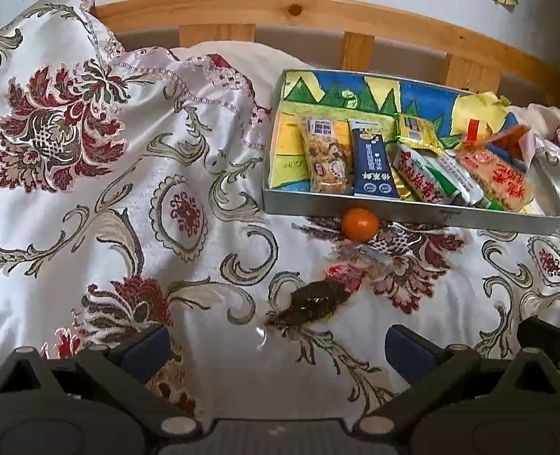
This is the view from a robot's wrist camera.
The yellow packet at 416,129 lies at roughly 14.3 inches from the camera.
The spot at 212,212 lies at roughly 12.1 inches from the camera.
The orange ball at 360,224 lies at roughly 11.3 inches from the camera.
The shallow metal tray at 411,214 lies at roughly 11.8 inches from the camera.
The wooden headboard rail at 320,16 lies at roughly 16.8 inches from the camera.
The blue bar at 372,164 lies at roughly 13.0 inches from the camera.
